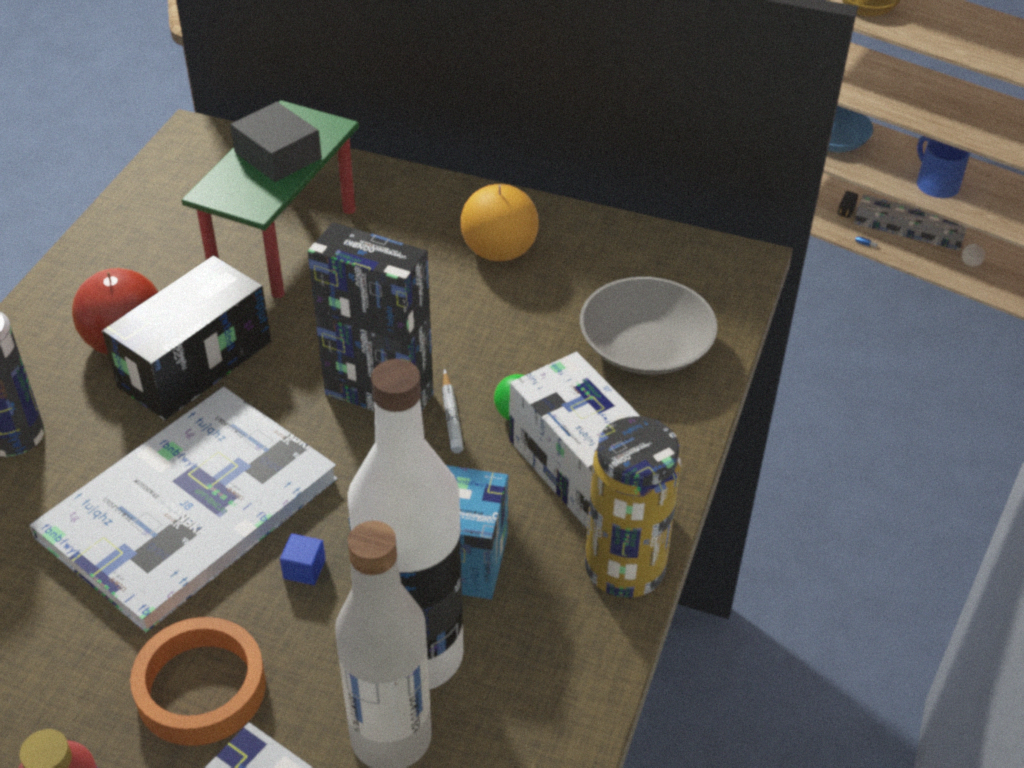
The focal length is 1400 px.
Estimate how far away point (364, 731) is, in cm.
97.8
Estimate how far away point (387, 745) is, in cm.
98.5
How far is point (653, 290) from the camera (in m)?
1.349
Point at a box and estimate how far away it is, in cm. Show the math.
Pixel: (369, 310)
Edges: (316, 319), (429, 314)
Size in the image = sqrt((429 - 316)^2 + (319 - 314)^2) = 113 px
True size ≈ 9.9 cm
Depth = focal length * true size / size in the image = 1400 * 9.9 / 113 = 122.7 cm
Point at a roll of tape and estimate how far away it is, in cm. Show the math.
Pixel: (212, 720)
Edges: (135, 702), (261, 660)
Size in the image = sqrt((261 - 135)^2 + (702 - 660)^2) = 133 px
True size ≈ 9.5 cm
Depth = focal length * true size / size in the image = 1400 * 9.5 / 133 = 100.0 cm
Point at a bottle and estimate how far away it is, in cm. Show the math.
Pixel: (383, 655)
Edges: (338, 647), (425, 641)
Size in the image = sqrt((425 - 338)^2 + (647 - 641)^2) = 87 px
True size ≈ 5.7 cm
Depth = focal length * true size / size in the image = 1400 * 5.7 / 87 = 91.7 cm
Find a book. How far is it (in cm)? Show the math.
Pixel: (183, 506)
Edges: (85, 580), (278, 425)
Size in the image = sqrt((278 - 85)^2 + (580 - 425)^2) = 248 px
True size ≈ 21.2 cm
Depth = focal length * true size / size in the image = 1400 * 21.2 / 248 = 119.7 cm
